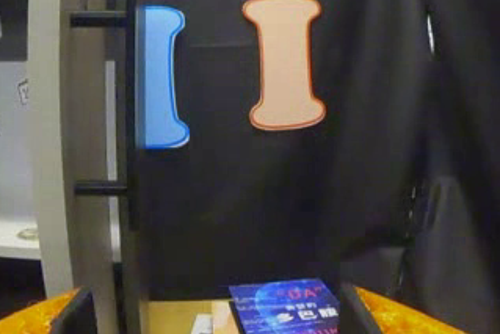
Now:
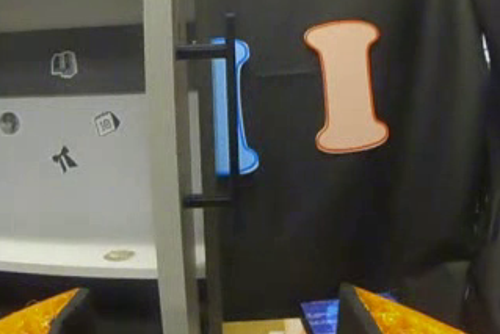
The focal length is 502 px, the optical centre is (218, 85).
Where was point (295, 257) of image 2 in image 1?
[222, 238]
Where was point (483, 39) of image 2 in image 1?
[428, 22]
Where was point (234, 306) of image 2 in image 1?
[157, 288]
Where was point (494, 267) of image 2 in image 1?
[429, 255]
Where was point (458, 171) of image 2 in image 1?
[394, 155]
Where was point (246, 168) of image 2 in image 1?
[176, 142]
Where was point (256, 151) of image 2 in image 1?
[186, 124]
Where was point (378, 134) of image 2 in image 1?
[314, 112]
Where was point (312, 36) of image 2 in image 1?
[251, 9]
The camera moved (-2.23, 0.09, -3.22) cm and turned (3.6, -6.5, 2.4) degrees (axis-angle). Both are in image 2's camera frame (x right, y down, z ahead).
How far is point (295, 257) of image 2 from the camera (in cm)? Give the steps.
Same point in image 1: (222, 238)
Lens distortion: too large to triangulate
Depth ≈ 101.1 cm
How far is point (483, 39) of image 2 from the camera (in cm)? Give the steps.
Same point in image 1: (428, 22)
Lens distortion: too large to triangulate
Depth ≈ 95.8 cm
